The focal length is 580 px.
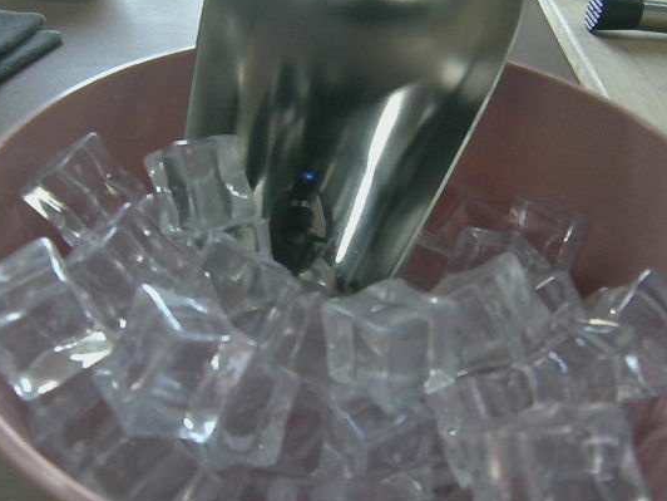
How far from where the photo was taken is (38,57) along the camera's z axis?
0.423m

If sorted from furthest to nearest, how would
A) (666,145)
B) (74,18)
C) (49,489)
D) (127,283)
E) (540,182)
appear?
(74,18) > (540,182) > (666,145) > (127,283) > (49,489)

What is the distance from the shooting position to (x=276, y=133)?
0.600 feet

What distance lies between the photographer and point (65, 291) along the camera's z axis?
126 millimetres

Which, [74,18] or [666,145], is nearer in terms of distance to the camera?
[666,145]

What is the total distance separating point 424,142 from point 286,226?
4.9 centimetres

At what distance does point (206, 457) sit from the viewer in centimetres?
11.2

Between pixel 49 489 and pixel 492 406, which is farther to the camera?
pixel 492 406

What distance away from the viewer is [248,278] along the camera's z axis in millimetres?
152

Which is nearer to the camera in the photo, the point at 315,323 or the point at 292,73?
the point at 315,323

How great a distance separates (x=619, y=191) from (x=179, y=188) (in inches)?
5.40

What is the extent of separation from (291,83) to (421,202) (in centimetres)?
5.5

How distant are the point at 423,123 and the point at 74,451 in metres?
0.127

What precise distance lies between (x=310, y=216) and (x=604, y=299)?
8.8 cm

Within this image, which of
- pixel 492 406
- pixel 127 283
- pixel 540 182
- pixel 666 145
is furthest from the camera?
pixel 540 182

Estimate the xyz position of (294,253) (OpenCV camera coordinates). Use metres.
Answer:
(-0.012, 0.001, 0.182)

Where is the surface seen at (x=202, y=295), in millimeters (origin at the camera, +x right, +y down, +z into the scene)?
(-32, 11, 143)

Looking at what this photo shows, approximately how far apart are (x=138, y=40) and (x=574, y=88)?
367 mm

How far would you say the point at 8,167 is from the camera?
16.4 cm

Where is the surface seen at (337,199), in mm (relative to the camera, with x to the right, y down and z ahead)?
(1, -16, 180)

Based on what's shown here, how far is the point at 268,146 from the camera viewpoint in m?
0.183

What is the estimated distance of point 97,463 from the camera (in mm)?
109

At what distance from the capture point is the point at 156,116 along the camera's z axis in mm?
212
